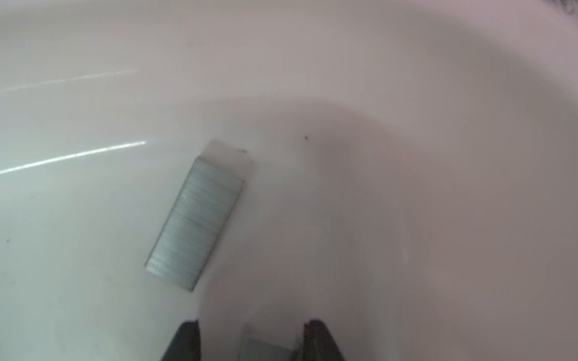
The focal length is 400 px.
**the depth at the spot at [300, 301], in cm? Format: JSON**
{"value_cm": 10.2}

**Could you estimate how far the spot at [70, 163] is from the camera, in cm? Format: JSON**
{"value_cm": 9.5}

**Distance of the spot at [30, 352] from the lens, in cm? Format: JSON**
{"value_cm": 10.3}

